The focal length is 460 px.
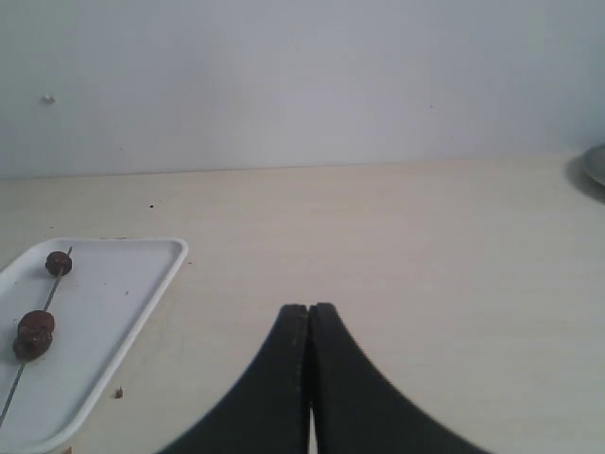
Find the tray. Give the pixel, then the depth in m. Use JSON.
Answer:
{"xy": [124, 294], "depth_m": 0.451}

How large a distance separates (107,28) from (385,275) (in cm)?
46.3

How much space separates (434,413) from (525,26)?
45.7cm

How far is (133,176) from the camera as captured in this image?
70.9 cm

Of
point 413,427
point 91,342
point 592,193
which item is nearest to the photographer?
point 413,427

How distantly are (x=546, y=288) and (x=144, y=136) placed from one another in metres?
0.549

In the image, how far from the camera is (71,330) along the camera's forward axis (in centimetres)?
41.2

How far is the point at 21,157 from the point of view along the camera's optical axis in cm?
72.5

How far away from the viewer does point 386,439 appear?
0.063 m

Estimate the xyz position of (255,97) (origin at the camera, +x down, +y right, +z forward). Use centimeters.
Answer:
(-14.9, -6.1, 63.3)

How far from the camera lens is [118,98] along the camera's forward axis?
65.2cm

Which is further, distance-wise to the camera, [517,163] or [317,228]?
[517,163]

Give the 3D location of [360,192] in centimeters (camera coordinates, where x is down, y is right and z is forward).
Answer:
(-2.0, 7.8, 60.3)

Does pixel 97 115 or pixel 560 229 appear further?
pixel 97 115

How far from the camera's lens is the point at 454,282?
16.87 inches

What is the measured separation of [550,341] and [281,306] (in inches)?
8.54

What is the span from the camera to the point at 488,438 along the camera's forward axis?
0.964 ft

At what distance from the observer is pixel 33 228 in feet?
1.927
